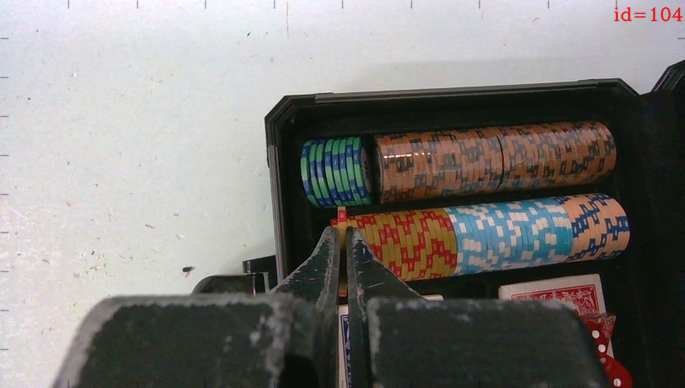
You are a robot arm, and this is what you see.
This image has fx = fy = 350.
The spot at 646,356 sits 19 centimetres from the camera.
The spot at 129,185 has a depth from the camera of 22 centimetres.
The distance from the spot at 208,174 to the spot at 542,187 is 21 centimetres.
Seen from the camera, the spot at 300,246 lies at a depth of 18 centimetres.
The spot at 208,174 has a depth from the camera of 22 centimetres.
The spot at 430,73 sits 24 centimetres from the camera.
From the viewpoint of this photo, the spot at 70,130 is 22 centimetres away.
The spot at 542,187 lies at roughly 21 centimetres from the camera.
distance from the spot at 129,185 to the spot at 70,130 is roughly 5 centimetres
